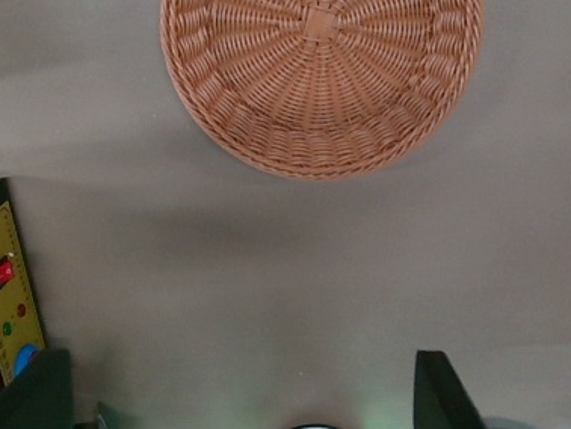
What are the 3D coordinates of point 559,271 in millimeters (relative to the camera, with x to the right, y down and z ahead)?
(318, 65, 681)

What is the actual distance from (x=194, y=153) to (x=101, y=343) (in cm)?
26.6

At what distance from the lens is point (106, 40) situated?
0.579m

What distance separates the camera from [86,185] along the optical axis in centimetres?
63.7

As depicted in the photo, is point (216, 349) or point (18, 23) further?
point (216, 349)

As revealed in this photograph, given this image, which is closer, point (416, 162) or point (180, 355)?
point (416, 162)

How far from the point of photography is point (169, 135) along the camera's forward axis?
2.021 feet

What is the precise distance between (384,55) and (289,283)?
27.8cm

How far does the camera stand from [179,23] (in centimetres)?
53.0

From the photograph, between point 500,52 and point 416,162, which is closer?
point 500,52

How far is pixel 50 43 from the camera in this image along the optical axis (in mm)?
579

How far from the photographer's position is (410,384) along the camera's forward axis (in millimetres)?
739

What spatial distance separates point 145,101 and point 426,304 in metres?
0.393

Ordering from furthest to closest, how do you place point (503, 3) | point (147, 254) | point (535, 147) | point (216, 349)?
point (216, 349)
point (147, 254)
point (535, 147)
point (503, 3)

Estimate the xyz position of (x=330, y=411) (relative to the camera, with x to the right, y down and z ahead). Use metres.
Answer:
(0.056, 0.246, 0.754)

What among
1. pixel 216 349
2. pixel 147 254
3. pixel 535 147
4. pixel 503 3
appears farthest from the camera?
pixel 216 349

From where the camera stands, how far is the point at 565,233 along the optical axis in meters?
0.662

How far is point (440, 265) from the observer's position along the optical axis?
677 millimetres

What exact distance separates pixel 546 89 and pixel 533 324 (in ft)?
0.930

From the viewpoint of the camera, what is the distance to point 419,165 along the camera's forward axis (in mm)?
630

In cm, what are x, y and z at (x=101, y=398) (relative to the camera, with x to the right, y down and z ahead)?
(-22.7, 22.6, 74.3)

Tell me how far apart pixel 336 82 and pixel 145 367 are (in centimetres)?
41.3

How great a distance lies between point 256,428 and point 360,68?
1.537ft
